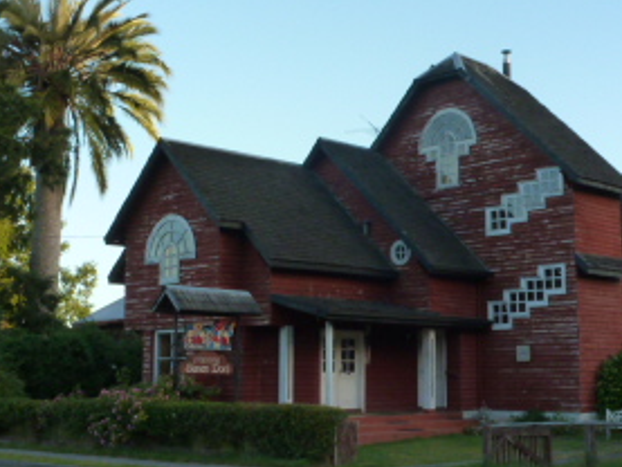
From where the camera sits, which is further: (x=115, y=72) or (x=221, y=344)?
(x=115, y=72)

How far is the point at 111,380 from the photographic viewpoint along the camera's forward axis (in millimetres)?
34144

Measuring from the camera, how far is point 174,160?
2804 cm

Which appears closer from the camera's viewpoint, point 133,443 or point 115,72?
point 133,443

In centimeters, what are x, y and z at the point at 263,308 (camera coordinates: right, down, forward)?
(-113, 183, 2589)

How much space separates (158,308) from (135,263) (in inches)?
223

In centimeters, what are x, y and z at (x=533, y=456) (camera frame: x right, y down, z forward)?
(362, 363, 1709)

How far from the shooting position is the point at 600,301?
2800 centimetres

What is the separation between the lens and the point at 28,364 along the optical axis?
32.8m

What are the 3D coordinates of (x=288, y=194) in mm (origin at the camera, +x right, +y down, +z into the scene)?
(-621, -1111, 30035)

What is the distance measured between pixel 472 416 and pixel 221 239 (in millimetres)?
8180

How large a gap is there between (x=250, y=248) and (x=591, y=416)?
9719 millimetres

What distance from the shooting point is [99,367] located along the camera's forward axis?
34000mm

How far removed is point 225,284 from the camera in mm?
26642

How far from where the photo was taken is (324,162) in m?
32.0

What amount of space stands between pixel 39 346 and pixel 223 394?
9046 millimetres

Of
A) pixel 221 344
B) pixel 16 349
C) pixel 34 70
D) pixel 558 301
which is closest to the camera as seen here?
pixel 221 344

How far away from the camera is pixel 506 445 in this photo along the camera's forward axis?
17008 millimetres

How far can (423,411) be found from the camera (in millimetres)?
27224

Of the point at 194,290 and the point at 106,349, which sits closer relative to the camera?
the point at 194,290

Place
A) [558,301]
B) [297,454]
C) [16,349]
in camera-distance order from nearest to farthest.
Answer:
[297,454], [558,301], [16,349]

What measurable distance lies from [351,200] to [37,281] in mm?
14323

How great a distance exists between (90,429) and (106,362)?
11674mm
